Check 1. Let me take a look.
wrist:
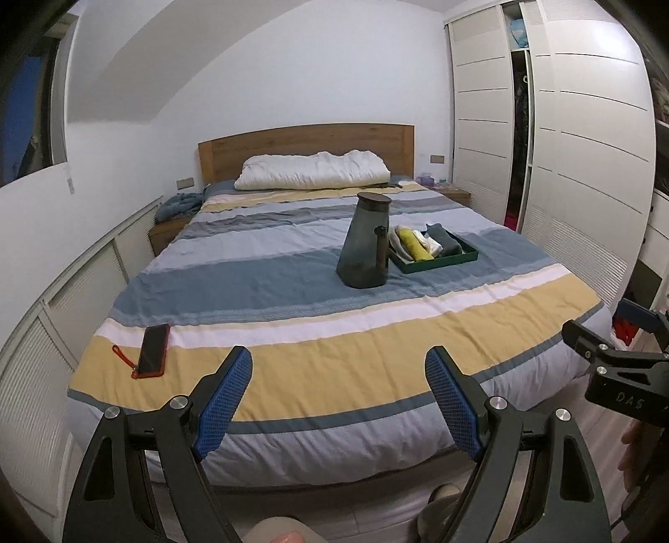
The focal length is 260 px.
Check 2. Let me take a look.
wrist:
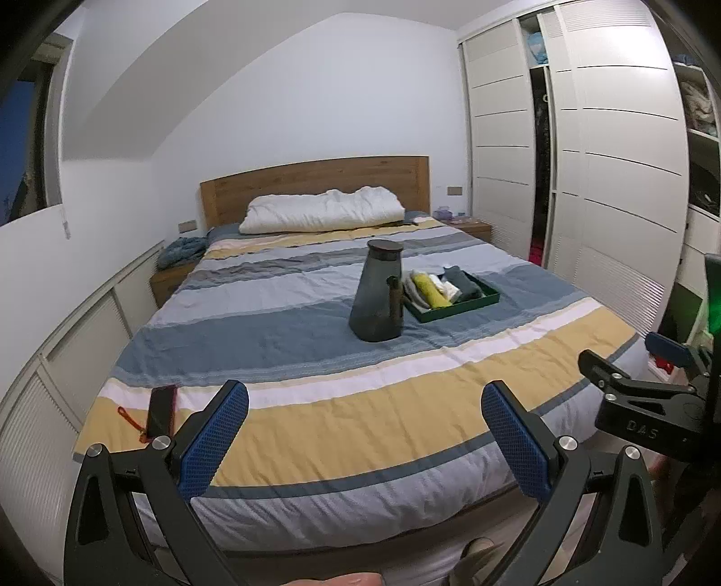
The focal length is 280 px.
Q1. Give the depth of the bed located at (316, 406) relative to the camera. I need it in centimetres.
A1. It's about 50.0 cm away.

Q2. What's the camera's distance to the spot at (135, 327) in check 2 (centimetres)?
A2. The depth is 113.0 cm.

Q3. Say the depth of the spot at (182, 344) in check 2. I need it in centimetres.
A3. Somewhere near 65.6 cm.

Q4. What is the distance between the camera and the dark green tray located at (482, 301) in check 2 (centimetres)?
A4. I'd estimate 75.8 cm.

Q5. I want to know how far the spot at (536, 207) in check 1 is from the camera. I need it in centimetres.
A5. It's 119.1 cm away.

